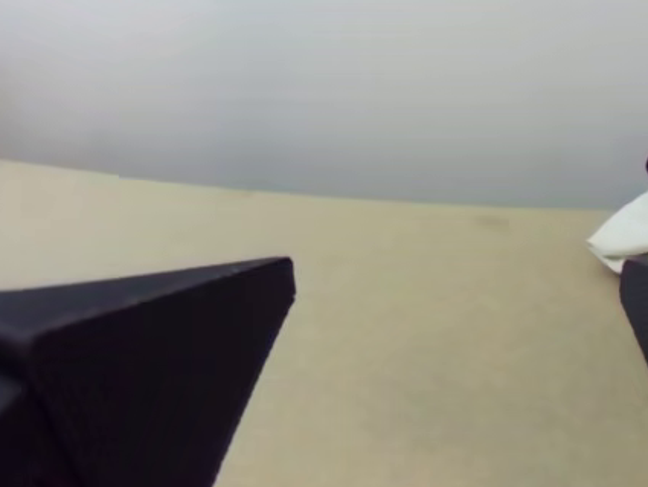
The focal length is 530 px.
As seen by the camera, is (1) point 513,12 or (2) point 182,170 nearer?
(1) point 513,12

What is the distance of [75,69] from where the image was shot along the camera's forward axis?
2.886 ft

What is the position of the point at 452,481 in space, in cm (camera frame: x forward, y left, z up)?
(23.6, -5.5, -12.0)

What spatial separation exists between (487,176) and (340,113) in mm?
217

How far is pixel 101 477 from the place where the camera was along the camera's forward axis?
60 millimetres

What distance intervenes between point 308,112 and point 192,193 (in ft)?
0.660

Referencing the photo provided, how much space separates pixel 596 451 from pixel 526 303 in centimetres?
15.6

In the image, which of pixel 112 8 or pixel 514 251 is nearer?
pixel 514 251

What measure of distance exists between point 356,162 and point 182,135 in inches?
11.95

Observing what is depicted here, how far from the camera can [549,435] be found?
0.250m

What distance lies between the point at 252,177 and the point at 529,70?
439 mm

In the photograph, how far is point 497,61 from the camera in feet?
1.956

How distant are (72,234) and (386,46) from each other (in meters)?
0.456

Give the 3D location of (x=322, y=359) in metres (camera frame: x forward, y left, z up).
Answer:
(0.342, 0.003, -0.076)

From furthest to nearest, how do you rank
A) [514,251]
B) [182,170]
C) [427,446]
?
[182,170]
[514,251]
[427,446]

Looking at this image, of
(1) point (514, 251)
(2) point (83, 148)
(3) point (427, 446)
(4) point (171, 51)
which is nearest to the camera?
(3) point (427, 446)

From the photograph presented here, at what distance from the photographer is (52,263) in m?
0.486

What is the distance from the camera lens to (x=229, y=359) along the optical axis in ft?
0.290

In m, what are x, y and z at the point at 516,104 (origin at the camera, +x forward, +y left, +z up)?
(0.609, -0.239, 0.173)

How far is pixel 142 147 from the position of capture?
0.872 metres

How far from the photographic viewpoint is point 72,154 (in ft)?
3.147

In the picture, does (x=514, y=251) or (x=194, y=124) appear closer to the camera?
(x=514, y=251)

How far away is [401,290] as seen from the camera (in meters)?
0.411
